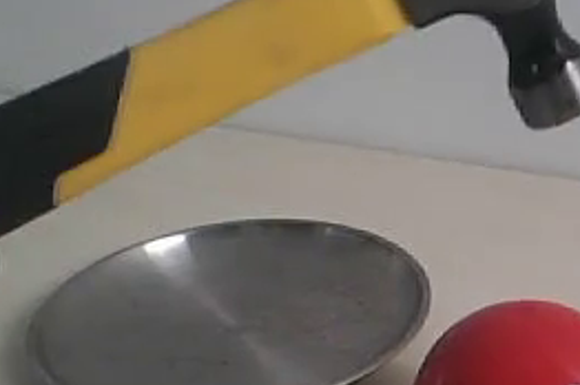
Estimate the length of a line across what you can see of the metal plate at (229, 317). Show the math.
True size ≈ 20.1 cm
Edge pixels: (30, 358), (429, 285)
Size in the image = √((429 - 30)² + (358 - 285)²) = 406 px
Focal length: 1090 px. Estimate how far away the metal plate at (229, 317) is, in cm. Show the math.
Depth = focal length · true size / size in the image = 1090 · 20.1 / 406 = 54.0 cm
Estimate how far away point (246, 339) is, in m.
0.567
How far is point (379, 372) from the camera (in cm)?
53.5
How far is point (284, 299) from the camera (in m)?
0.597
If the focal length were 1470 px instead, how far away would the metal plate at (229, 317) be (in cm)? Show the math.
Depth = focal length · true size / size in the image = 1470 · 20.1 / 406 = 72.8 cm
